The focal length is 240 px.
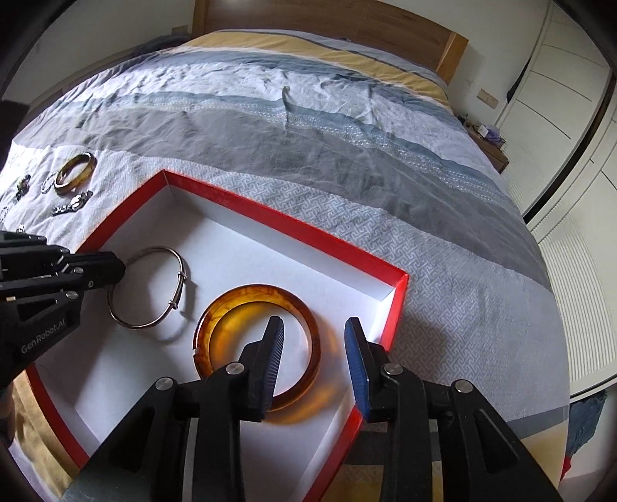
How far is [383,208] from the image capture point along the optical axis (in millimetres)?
216

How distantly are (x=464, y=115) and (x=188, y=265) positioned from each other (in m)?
1.878

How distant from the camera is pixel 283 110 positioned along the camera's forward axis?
331 millimetres

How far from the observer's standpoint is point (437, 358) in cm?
14.7

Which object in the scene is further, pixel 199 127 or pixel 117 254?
pixel 199 127

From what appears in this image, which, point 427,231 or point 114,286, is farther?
point 427,231

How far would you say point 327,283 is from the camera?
0.164m

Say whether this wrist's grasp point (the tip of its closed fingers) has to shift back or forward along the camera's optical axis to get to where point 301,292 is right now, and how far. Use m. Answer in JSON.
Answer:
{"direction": "forward", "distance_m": 0.029}

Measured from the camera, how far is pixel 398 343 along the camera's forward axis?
0.494ft

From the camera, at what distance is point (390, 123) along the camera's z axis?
408 millimetres

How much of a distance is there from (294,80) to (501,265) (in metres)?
0.604

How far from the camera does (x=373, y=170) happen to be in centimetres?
26.0

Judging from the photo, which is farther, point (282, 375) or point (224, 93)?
point (224, 93)

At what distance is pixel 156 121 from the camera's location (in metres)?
0.265

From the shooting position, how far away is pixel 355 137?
31.6 centimetres

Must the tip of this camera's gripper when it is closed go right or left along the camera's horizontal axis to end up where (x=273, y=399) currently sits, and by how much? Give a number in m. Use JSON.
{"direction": "left", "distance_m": 0.022}

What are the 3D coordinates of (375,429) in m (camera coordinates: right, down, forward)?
(0.037, 0.102, 0.116)

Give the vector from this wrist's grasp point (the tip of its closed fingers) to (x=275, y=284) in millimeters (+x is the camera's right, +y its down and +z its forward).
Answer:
(-27, -22, 29)

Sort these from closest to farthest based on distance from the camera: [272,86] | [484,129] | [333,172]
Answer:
1. [333,172]
2. [272,86]
3. [484,129]

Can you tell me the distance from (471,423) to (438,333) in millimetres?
125

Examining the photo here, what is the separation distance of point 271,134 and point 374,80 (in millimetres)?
808

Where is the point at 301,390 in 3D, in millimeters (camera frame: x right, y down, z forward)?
(-7, 68, 115)

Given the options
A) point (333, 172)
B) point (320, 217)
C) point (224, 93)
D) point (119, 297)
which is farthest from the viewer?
point (224, 93)

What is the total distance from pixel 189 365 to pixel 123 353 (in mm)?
51

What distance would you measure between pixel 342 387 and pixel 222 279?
104 mm

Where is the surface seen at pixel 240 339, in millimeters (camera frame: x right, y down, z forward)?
(-44, 46, 133)

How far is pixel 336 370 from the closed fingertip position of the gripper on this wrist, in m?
0.032
